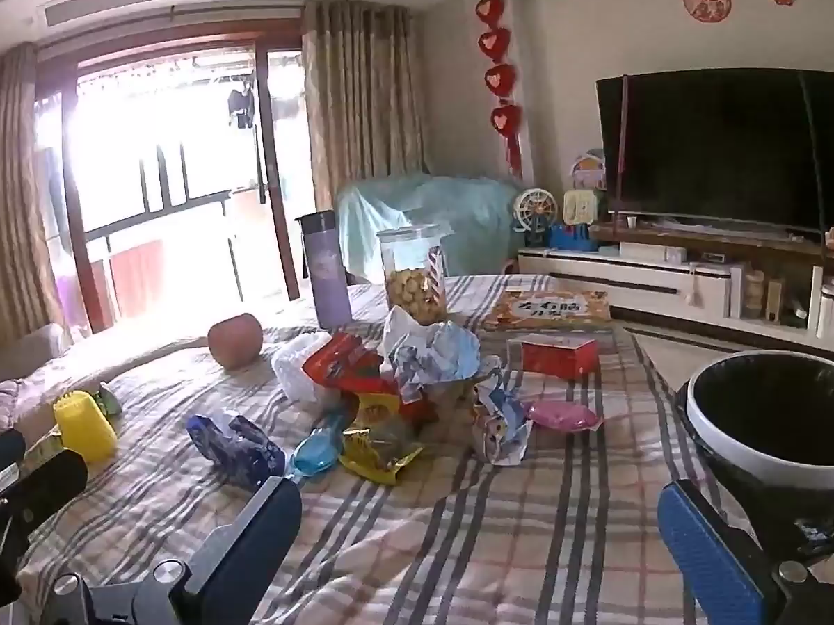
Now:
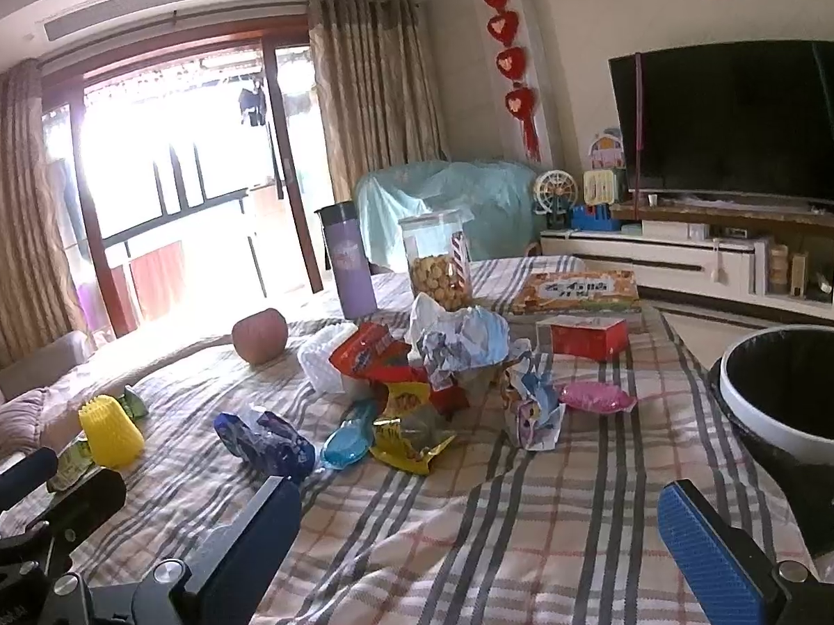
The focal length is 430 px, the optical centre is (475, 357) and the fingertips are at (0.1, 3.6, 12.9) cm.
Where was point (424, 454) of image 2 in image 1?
[392, 465]
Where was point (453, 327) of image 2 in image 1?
[424, 342]
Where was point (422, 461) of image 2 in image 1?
[390, 471]
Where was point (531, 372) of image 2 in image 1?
[499, 388]
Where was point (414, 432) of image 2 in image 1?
[383, 442]
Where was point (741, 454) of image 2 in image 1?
[705, 475]
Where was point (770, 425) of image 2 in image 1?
[735, 447]
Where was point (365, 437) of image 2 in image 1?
[334, 446]
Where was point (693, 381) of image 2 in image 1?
[660, 402]
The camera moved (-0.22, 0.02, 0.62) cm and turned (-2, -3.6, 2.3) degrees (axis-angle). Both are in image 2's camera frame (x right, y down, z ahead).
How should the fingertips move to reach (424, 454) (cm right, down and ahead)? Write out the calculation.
In image 1: (392, 465)
Lens distortion: small
Corrected for the turn = (392, 465) rotated by (2, 3.6, -2.3) degrees = (424, 451)
Shift in y = 451 − 454 = -3 px, too small to triangulate
Depth ≈ 30.8 cm
Right of the camera ≈ -3.8 cm
Down from the camera ≈ 7.1 cm
Offset = (right, down, depth) − fingertips = (-3.8, 7.1, 30.8) − (0.1, 3.6, 12.9) = (-3.9, 3.5, 17.9) cm
Between the fingers? no
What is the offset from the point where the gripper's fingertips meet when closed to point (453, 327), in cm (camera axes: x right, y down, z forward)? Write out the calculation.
In image 1: (424, 342)
Lens distortion: small
Corrected for the turn = (424, 342) rotated by (2, 3.6, -2.3) degrees = (450, 329)
Shift in x = 450 − 453 = -3 px, too small to triangulate
Depth ≈ 31.9 cm
Right of the camera = (x − centre x) × depth / focal length = (453 − 475) × 31.9 / 430 = -1.6 cm
Down from the camera = (y − centre y) × depth / focal length = (327 − 357) × 31.9 / 430 = -2.2 cm
Offset = (right, down, depth) − fingertips = (-1.6, -2.2, 31.9) − (0.1, 3.6, 12.9) = (-1.7, -5.8, 19.0) cm
Between the fingers? no
